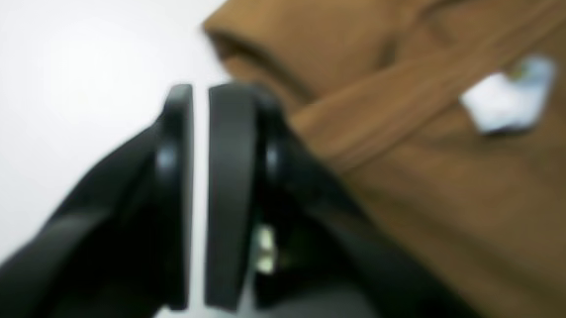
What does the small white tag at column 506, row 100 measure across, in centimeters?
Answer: About 1.8 cm, judging by the image.
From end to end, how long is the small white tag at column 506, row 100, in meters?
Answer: I'd guess 0.026 m.
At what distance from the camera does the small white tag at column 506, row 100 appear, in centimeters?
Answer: The small white tag at column 506, row 100 sits about 15.7 cm away.
